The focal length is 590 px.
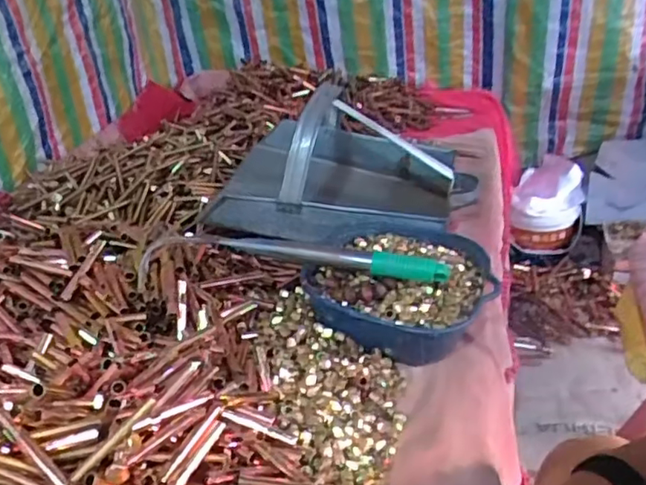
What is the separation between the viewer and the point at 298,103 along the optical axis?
1.469m

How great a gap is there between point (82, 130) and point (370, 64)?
0.900m

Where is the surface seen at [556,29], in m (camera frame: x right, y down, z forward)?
(0.659, -0.601, 1.680)

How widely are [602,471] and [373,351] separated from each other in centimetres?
30.1

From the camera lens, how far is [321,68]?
1730 mm

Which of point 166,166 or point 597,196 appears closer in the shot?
point 166,166

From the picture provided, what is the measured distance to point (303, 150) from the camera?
846mm

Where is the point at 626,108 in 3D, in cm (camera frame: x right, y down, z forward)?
(88.0, -38.7, 172.6)

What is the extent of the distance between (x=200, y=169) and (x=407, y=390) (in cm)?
64.9

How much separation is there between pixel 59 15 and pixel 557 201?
1373 mm

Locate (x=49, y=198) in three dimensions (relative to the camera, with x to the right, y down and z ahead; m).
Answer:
(-0.503, -0.081, 1.078)

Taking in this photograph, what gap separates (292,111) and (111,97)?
19.82 inches

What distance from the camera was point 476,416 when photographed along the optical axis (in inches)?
24.11

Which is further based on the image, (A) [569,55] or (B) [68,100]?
(A) [569,55]

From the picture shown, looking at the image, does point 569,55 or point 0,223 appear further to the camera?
point 569,55

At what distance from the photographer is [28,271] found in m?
0.717

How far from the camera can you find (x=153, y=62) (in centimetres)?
172.0

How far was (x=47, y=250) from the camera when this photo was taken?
0.745m

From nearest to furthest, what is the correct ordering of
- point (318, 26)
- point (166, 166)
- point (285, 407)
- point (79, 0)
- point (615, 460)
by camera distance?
point (615, 460), point (285, 407), point (166, 166), point (79, 0), point (318, 26)

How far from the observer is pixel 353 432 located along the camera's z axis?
58.4 centimetres

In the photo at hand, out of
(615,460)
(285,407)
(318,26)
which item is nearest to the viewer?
(615,460)

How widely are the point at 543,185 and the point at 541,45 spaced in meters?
0.424

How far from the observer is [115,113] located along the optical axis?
1.581 metres
